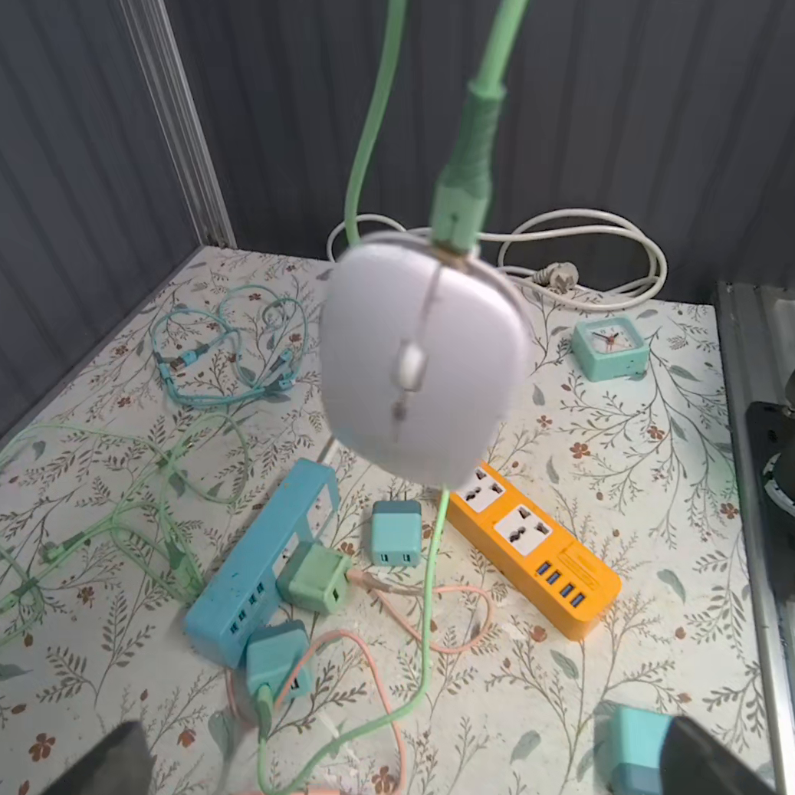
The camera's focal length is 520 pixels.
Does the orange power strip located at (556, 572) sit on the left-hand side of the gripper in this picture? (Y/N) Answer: N
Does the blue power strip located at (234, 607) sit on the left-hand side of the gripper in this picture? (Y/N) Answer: Y
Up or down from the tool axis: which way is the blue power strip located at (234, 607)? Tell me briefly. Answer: Go down.
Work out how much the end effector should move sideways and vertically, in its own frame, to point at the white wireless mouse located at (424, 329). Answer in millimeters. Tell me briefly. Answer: The gripper should go 5 millimeters right and 60 millimeters up.
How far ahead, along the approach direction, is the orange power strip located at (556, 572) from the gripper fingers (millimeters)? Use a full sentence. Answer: The fingertips would draw level with the orange power strip located at (556, 572) after a forward move of 240 millimeters.
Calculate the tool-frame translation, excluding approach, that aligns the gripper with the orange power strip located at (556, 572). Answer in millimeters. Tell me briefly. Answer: Shift 115 millimeters right and 159 millimeters down.
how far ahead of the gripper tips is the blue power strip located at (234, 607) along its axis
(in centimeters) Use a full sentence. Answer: Counting only the direction the gripper points, the blue power strip located at (234, 607) is ahead of the jaw tips by 20.6 centimeters.
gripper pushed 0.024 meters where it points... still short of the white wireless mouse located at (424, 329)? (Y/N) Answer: Y
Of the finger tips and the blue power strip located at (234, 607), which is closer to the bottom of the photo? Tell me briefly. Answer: The finger tips are nearer the bottom of the photo than the blue power strip located at (234, 607).
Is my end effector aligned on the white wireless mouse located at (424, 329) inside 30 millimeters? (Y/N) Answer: N
